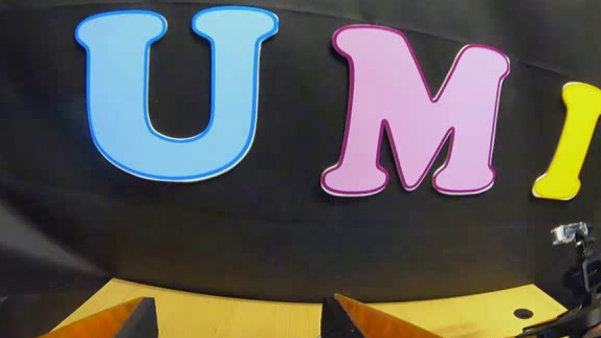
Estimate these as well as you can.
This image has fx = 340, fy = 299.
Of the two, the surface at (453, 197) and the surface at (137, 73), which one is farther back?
the surface at (453, 197)

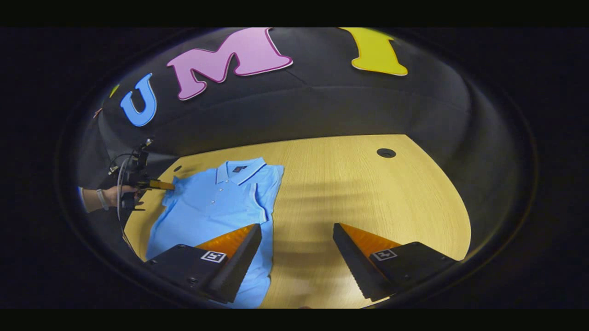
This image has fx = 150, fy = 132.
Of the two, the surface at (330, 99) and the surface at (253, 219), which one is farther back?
the surface at (330, 99)

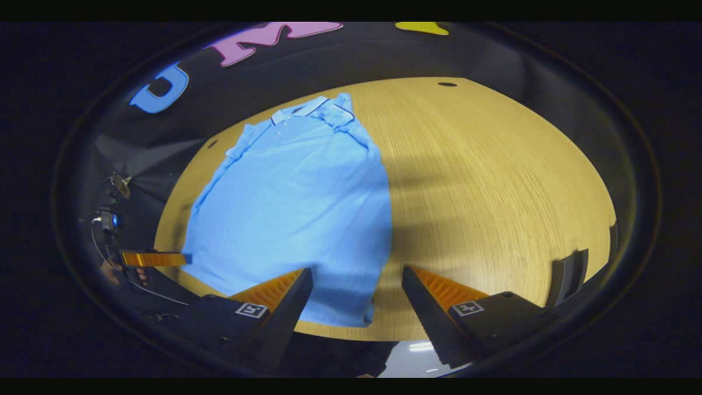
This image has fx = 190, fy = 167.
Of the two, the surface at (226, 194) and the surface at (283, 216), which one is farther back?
the surface at (226, 194)

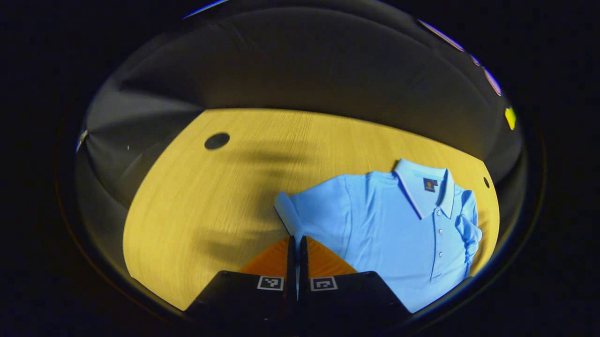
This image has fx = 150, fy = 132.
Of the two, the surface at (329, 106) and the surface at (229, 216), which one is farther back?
the surface at (329, 106)

